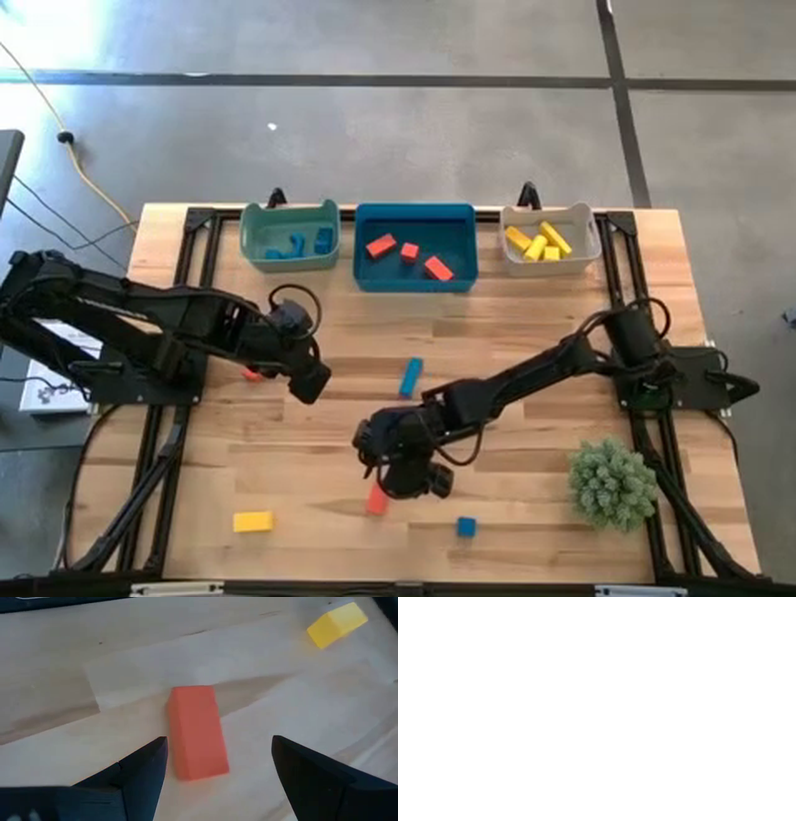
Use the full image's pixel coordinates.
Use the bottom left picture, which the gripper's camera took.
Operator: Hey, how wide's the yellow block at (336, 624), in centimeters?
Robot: 3.2 cm.
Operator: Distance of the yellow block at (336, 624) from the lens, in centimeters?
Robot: 22.3 cm.
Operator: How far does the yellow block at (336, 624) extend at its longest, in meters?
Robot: 0.069 m.
